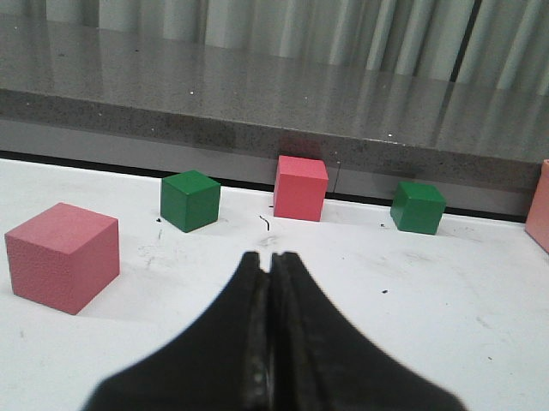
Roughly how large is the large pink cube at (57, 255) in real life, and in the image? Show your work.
Physical size ≈ 9.3 cm
Edge pixels: (5, 240), (117, 273)
Size in pixels = sqrt((117 - 5)^2 + (273 - 240)^2) = 117 px
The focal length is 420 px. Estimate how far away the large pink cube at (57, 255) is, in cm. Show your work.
Distance from the camera = focal length * physical size / size in pixels = 420 * 9.3 / 117 = 33.4 cm
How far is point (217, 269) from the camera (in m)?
0.418
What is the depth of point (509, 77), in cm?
115.4
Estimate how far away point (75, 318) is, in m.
0.336
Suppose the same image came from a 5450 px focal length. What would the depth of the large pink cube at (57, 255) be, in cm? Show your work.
Distance from the camera = focal length * physical size / size in pixels = 5450 * 9.3 / 117 = 433.2 cm
